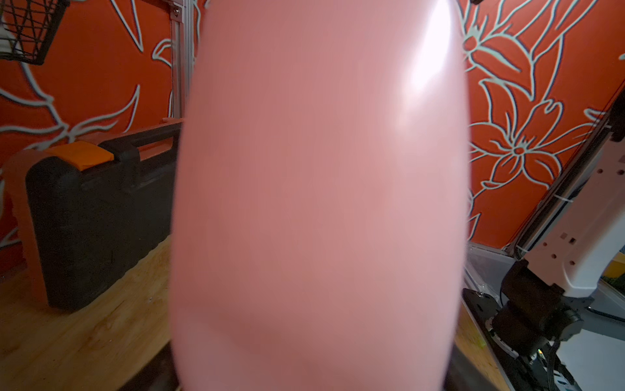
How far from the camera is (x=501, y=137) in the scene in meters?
0.546

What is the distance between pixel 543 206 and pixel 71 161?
929 mm

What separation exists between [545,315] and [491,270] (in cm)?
28.0

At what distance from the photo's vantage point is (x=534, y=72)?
1.583 ft

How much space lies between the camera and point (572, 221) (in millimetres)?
292

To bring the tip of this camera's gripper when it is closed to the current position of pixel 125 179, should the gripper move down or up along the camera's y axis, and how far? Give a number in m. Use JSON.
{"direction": "up", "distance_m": 0.061}

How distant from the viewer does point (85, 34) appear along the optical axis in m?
0.341

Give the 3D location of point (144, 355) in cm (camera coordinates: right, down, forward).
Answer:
(-19.8, 17.9, 25.1)

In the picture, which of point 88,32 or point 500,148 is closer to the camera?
point 88,32

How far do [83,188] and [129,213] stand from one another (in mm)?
80

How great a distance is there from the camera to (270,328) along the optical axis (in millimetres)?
49

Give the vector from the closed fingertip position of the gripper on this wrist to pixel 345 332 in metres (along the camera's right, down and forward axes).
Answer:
(0.006, -0.021, -0.047)

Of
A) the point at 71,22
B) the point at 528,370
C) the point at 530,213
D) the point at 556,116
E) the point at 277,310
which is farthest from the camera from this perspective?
the point at 530,213

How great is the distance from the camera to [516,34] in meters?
0.459

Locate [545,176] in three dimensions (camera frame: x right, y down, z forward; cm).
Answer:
(59.9, -3.0, 57.1)

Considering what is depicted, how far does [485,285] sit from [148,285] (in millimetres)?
666

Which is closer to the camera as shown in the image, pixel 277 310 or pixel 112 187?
pixel 277 310

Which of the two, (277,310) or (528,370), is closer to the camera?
(277,310)

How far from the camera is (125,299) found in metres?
0.298

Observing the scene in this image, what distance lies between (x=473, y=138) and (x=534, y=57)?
0.605 feet

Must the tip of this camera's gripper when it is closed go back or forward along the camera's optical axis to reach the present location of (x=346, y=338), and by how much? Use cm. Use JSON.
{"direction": "back", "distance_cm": 4.7}

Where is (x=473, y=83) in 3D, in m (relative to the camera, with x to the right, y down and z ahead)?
(0.362, -0.229, 0.505)

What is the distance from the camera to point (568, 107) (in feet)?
1.645

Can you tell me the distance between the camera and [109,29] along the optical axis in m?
0.374

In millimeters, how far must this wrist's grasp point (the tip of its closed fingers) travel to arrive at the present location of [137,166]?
286

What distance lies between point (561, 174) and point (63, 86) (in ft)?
3.440

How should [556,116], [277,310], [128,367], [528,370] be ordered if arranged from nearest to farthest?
[277,310]
[128,367]
[528,370]
[556,116]
